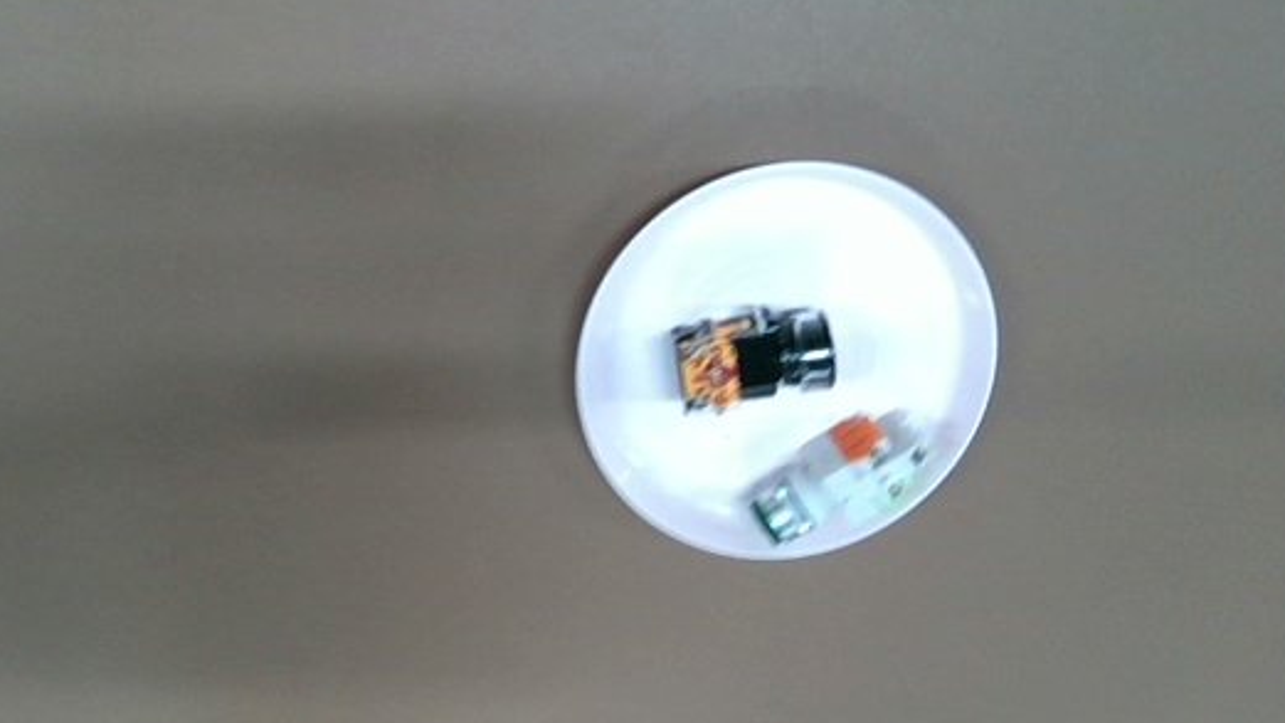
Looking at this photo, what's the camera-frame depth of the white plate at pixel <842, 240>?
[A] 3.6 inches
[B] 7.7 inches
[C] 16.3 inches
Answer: C
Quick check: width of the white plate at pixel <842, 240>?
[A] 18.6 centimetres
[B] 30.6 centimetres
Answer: A
